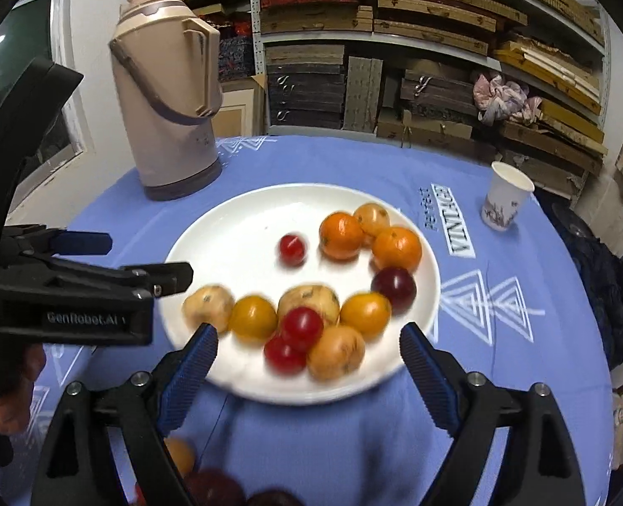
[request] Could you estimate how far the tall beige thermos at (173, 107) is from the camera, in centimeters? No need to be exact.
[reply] 29cm.
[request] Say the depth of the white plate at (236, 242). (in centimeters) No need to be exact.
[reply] 29cm.
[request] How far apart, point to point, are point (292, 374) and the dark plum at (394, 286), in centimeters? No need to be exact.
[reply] 10cm.
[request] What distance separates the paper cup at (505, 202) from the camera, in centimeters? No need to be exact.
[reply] 28cm.
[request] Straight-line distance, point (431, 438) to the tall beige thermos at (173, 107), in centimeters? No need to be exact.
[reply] 47cm.
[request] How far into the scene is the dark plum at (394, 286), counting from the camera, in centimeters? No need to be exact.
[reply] 20cm.
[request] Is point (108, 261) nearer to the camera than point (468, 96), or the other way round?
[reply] Point (108, 261).
